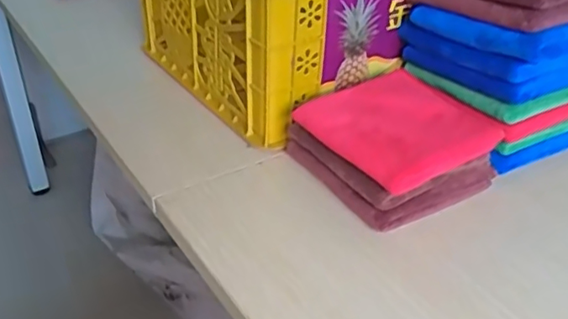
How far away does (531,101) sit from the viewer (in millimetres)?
686

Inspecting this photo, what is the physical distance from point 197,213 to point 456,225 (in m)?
0.294

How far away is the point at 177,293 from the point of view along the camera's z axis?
4.874 ft

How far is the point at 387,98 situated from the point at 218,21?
249 mm

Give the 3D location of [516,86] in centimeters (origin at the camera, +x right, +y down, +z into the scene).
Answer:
(26.2, -8.2, 66.4)

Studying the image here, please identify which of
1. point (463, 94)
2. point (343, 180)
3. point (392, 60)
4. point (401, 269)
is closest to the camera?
point (401, 269)

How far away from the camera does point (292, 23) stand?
26.96 inches

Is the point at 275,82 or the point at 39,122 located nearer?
the point at 275,82

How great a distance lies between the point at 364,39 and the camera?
758 mm

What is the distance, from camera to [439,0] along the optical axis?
716 millimetres

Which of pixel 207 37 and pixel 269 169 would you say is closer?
pixel 269 169

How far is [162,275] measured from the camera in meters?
1.507

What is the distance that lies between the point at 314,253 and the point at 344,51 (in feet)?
0.884

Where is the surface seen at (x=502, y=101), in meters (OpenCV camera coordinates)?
(0.252, -0.067, 0.680)

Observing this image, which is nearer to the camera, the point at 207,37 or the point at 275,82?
the point at 275,82

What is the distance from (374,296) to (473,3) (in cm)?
35.2

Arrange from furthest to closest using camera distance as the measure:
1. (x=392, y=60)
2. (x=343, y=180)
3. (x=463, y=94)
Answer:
(x=392, y=60)
(x=463, y=94)
(x=343, y=180)

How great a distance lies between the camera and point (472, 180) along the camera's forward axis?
67.3cm

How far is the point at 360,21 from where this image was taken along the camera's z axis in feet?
2.412

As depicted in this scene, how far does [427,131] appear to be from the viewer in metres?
0.647

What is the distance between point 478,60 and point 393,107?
11.2 cm

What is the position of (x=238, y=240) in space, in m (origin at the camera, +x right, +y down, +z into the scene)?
(-0.051, 0.091, 0.660)

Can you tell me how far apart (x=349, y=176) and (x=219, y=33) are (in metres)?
0.298
